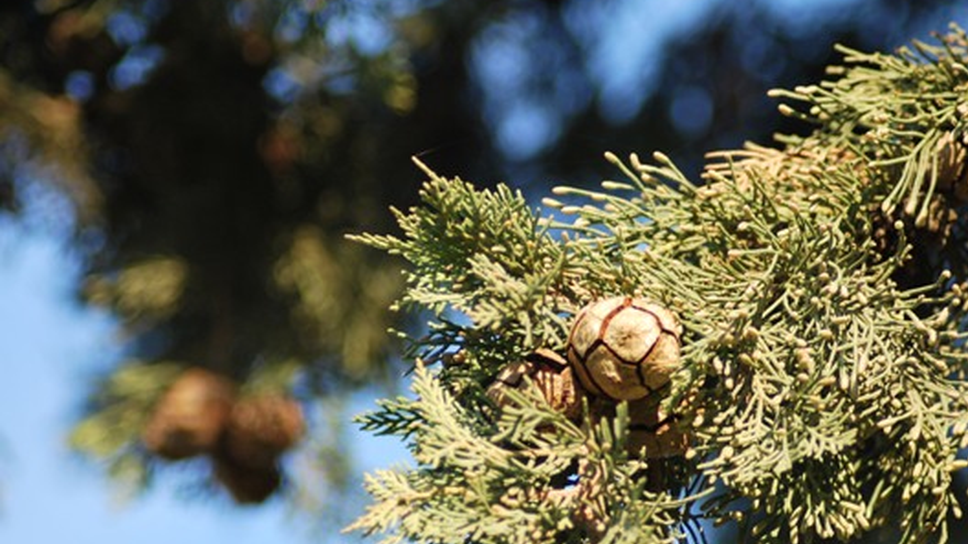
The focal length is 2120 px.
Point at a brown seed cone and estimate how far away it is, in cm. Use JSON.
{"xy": [624, 347], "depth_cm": 52.4}
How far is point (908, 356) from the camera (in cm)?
55.6
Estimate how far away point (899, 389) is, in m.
0.554
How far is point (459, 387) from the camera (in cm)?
55.5
